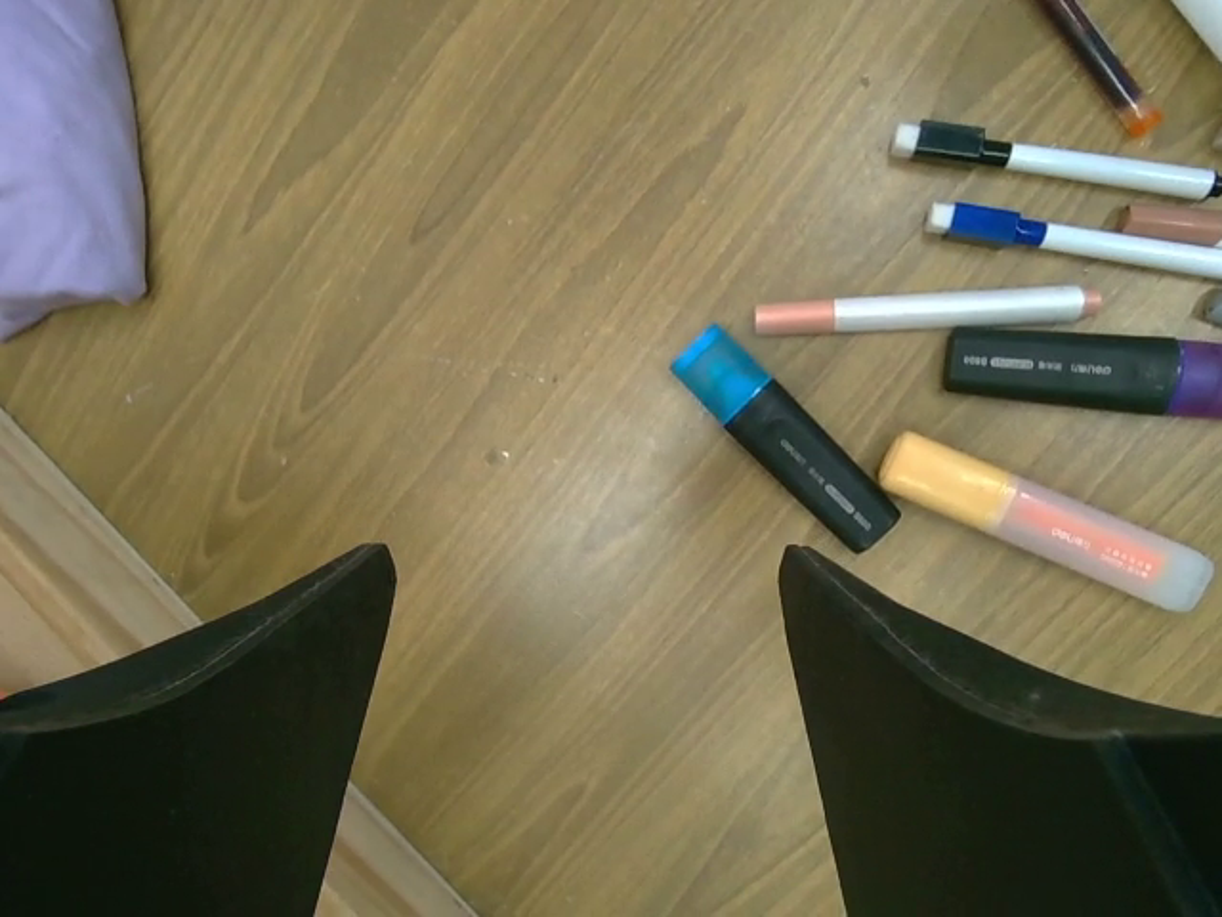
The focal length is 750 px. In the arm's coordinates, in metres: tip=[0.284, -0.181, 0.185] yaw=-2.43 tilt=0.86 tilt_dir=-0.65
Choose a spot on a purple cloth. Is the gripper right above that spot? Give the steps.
Purple cloth: at (69, 153)
Spot straight below the gripper: (694, 498)
Gap right in the image ~ -0.278 m
Gap up in the image ~ 0.154 m
Image right, in the arm's axes = (cos(yaw), sin(yaw)) = (cos(-2.43), sin(-2.43)) = (-0.757, -0.653)
Image up, in the arm's axes = (-sin(yaw), cos(yaw)) = (0.653, -0.757)
Move = gap right * image right + gap up * image up = -0.278 * (-0.757, -0.653) + 0.154 * (0.653, -0.757) = (0.311, 0.065) m
Goal = tip + move = (0.284, -0.181) + (0.311, 0.065) = (0.595, -0.116) m
Length of the move = sqrt(0.311**2 + 0.065**2) = 0.318 m
Lined up (within 0.02 m)? 0.318 >= 0.02, so no
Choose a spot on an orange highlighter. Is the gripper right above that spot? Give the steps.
Orange highlighter: at (986, 497)
Spot straight below the gripper: (694, 498)
Gap right in the image ~ 0.108 m
Gap up in the image ~ 0.003 m
Image right, in the arm's axes = (cos(yaw), sin(yaw)) = (cos(-2.43), sin(-2.43)) = (-0.757, -0.653)
Image up, in the arm's axes = (-sin(yaw), cos(yaw)) = (0.653, -0.757)
Move = gap right * image right + gap up * image up = 0.108 * (-0.757, -0.653) + 0.003 * (0.653, -0.757) = (-0.080, -0.073) m
Goal = tip + move = (0.284, -0.181) + (-0.080, -0.073) = (0.204, -0.254) m
Length of the move = sqrt((-0.080)**2 + (-0.073)**2) = 0.108 m
Lined up (within 0.02 m)? 0.108 >= 0.02, so no
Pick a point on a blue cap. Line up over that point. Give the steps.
Blue cap: at (715, 367)
Spot straight below the gripper: (694, 498)
Gap right in the image ~ 0.010 m
Gap up in the image ~ 0.052 m
Image right, in the arm's axes = (cos(yaw), sin(yaw)) = (cos(-2.43), sin(-2.43)) = (-0.757, -0.653)
Image up, in the arm's axes = (-sin(yaw), cos(yaw)) = (0.653, -0.757)
Move = gap right * image right + gap up * image up = 0.010 * (-0.757, -0.653) + 0.052 * (0.653, -0.757) = (0.026, -0.046) m
Goal = tip + move = (0.284, -0.181) + (0.026, -0.046) = (0.310, -0.227) m
Length of the move = sqrt(0.026**2 + (-0.046)**2) = 0.053 m
Lined up before the move (within 0.02 m)? 0.053 >= 0.02, so no
